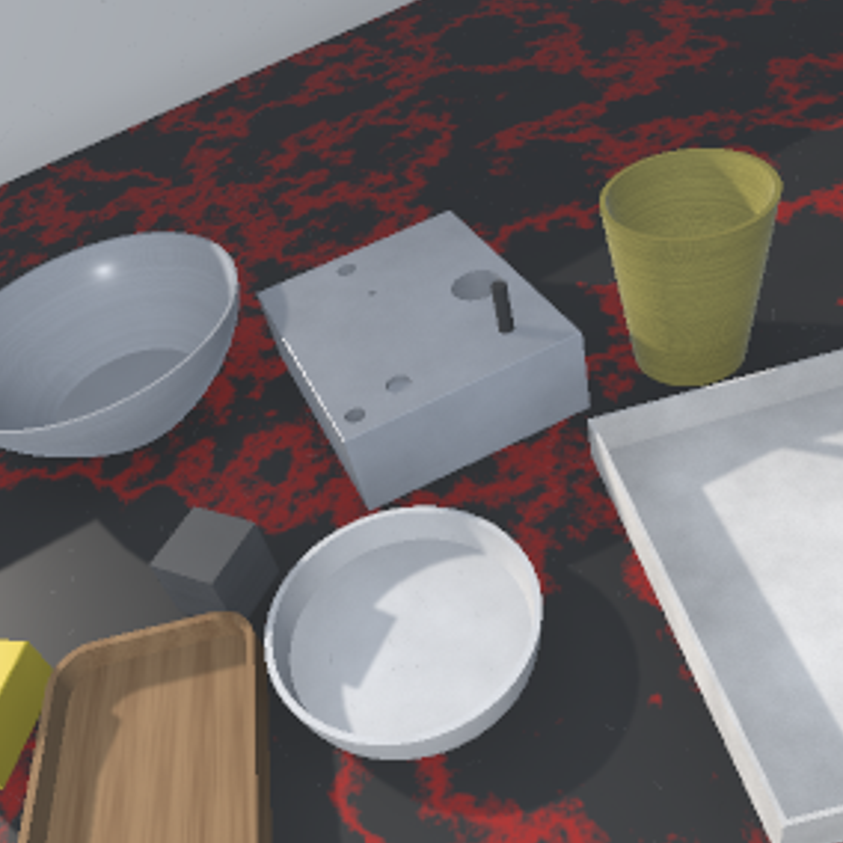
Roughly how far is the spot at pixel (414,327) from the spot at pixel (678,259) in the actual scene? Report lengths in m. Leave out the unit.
0.14
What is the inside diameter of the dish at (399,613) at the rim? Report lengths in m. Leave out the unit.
0.12
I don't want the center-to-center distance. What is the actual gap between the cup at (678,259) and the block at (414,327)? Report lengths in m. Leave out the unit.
0.03
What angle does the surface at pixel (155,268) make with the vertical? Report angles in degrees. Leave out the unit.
30
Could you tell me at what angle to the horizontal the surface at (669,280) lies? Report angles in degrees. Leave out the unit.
83
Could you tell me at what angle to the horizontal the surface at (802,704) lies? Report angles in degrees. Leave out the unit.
0
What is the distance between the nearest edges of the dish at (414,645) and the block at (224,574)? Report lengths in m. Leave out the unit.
0.02
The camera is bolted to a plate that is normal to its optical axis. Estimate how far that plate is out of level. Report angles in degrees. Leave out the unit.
48
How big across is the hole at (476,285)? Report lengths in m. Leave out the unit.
0.03
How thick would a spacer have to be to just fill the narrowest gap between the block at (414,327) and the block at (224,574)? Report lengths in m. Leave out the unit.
0.06
